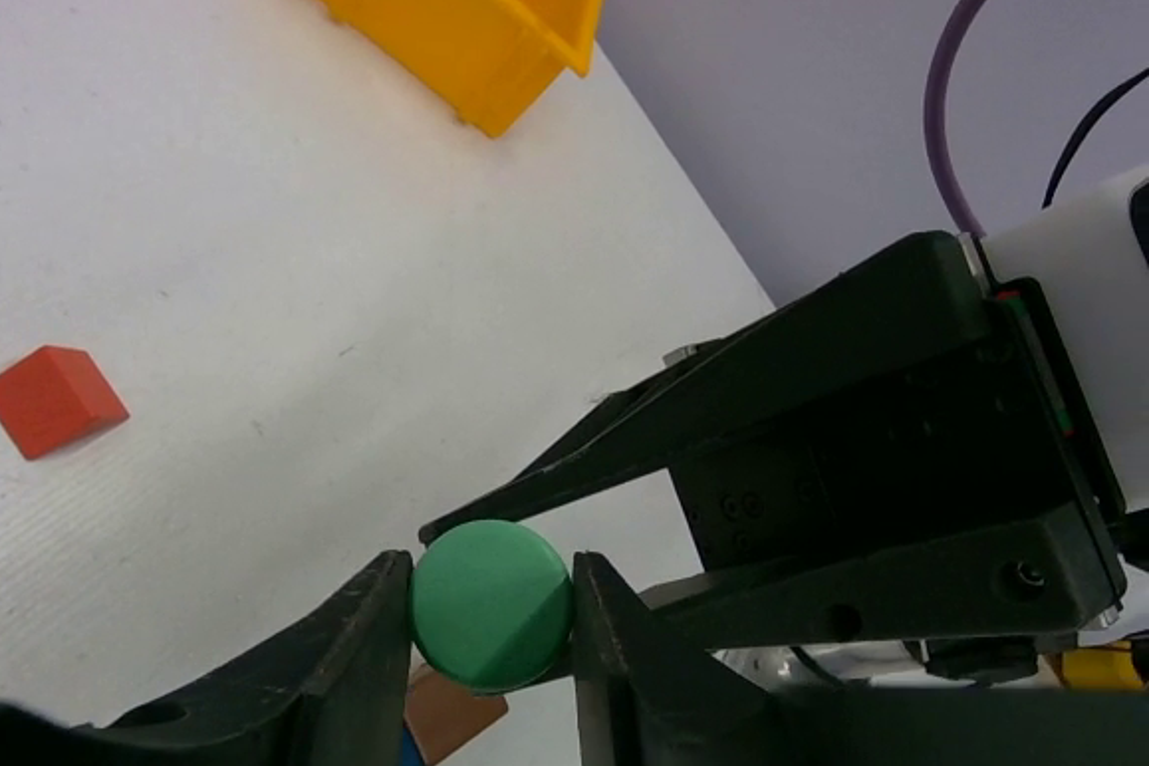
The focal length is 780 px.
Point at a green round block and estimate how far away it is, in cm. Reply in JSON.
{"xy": [489, 598], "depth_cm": 13.8}
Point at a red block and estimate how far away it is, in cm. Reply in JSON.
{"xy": [52, 399], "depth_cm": 26.5}
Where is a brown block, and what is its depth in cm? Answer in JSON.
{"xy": [445, 713], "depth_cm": 29.3}
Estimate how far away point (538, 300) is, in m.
0.479
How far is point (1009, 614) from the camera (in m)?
0.136
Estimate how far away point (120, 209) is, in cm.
32.8
